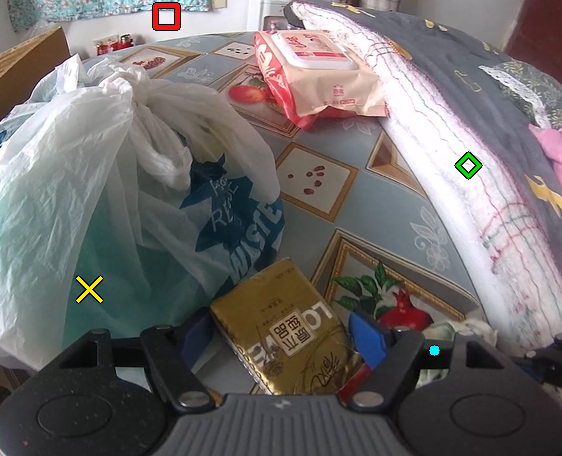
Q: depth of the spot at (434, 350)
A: approximately 8.3 cm
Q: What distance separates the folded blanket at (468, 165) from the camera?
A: approximately 19.4 cm
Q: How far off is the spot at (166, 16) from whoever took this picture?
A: approximately 130.4 cm
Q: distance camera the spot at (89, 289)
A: approximately 10.7 cm
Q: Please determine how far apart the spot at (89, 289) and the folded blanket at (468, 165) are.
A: approximately 25.6 cm
